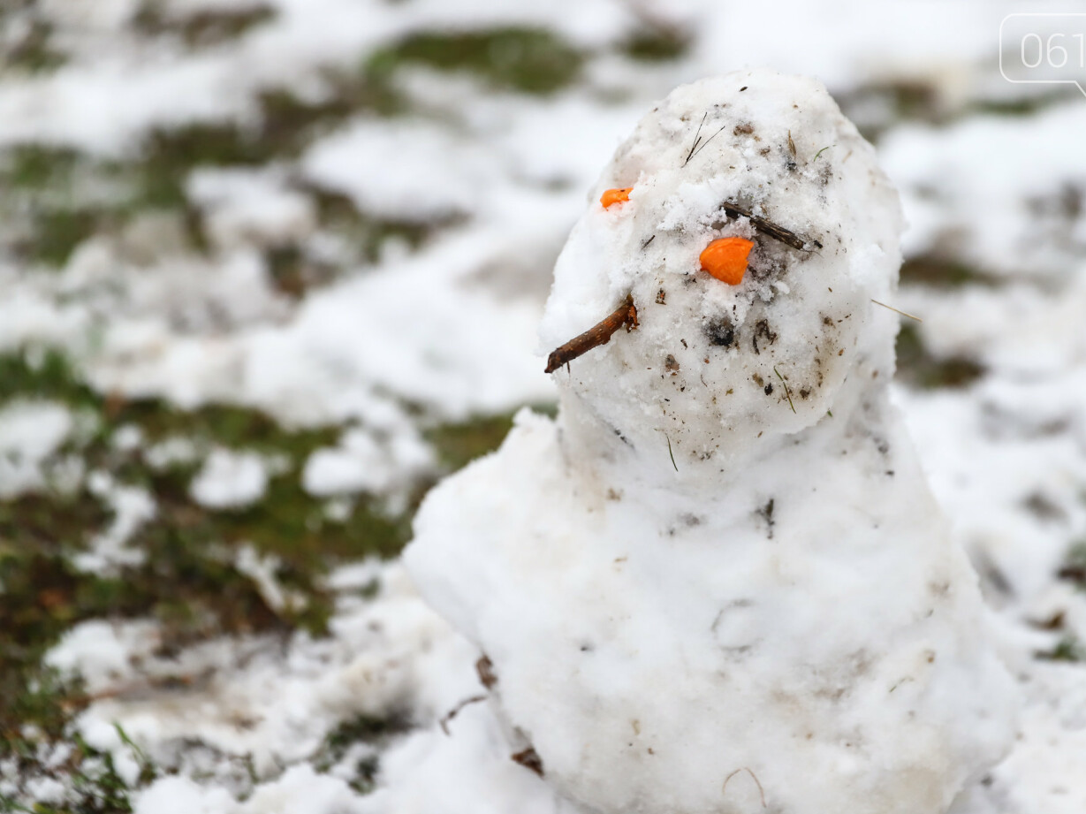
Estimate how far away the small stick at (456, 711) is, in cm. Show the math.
Edge pixels: (444, 733), (486, 693)
True size ≈ 3.0 cm
Apparent size = √((486 - 444)² + (733 - 693)²) = 58 px
Focal length ≈ 2730 px
Distance = focal length × true size / apparent size = 2730 × 3.0 / 58 = 141.2 cm
